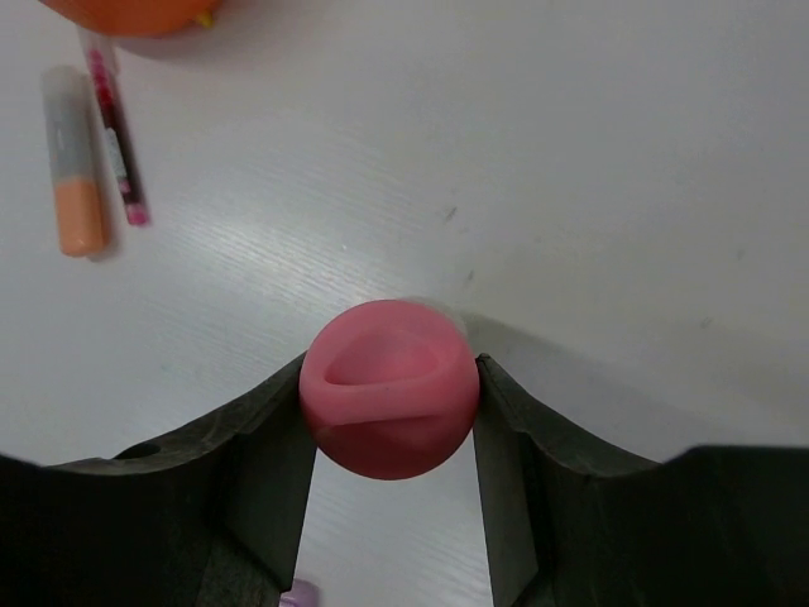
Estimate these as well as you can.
<question>Width across the orange-pink marker @ column 80, row 211, please.</question>
<answer>roughly 2.4 cm</answer>
<question>I need the width of the pink glue stick @ column 388, row 373.</question>
<answer>It's about 4.3 cm across.</answer>
<question>Which one's further back, the orange-pink marker @ column 80, row 211 or the pink glue stick @ column 388, row 373?</question>
<answer>The farther one is the orange-pink marker.</answer>
<question>What distance separates the orange-pink marker @ column 80, row 211 from the pink glue stick @ column 388, row 373?</question>
<answer>Close to 26.0 cm.</answer>
